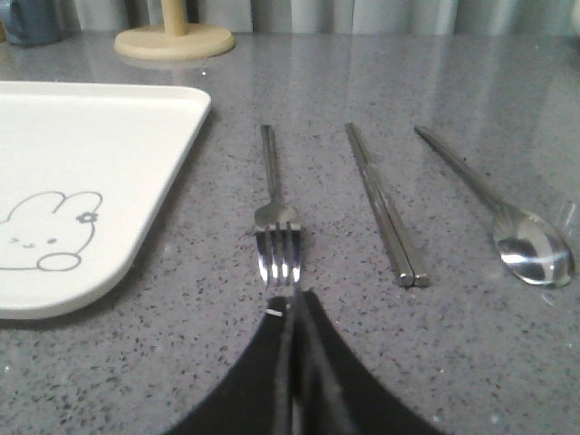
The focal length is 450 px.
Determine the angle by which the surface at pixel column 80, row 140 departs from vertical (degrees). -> 90
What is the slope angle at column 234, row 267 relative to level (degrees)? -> 0
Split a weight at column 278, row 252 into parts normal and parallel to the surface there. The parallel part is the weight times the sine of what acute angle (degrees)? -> 19
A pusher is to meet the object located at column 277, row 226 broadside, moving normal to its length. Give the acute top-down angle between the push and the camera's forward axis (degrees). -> 87
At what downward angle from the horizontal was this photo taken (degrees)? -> 35
